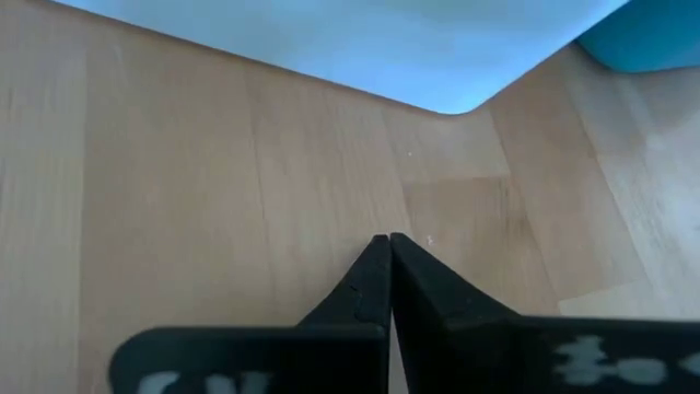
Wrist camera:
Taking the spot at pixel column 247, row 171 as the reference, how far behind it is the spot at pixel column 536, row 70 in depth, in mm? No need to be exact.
About 51 millimeters.
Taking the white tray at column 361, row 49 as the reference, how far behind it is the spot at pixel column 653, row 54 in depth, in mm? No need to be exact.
About 45 millimeters.
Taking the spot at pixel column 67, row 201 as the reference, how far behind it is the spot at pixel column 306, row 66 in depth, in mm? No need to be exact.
About 26 millimeters.
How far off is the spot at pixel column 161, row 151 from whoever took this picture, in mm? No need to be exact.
Its depth is about 101 millimeters.
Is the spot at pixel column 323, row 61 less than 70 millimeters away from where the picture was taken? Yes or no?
No.
